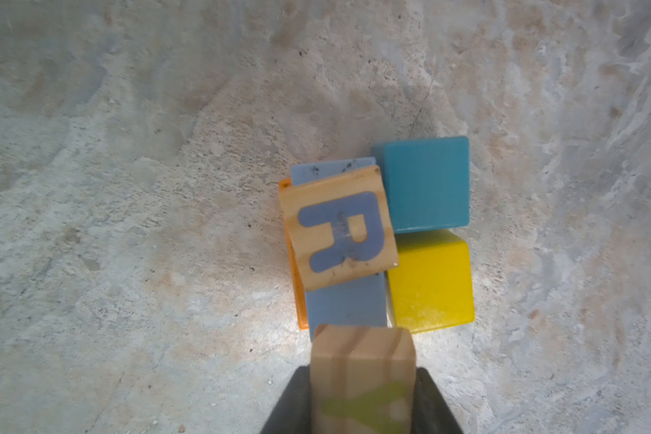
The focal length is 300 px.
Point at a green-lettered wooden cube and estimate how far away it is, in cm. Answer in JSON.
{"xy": [362, 369], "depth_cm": 8.1}
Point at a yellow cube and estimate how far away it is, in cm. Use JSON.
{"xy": [431, 281], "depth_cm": 10.8}
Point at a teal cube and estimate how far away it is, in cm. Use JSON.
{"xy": [427, 182], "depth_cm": 10.2}
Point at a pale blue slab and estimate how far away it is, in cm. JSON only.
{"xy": [345, 303], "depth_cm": 10.7}
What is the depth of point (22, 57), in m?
0.113
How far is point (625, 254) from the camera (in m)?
0.147
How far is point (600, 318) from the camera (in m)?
0.152
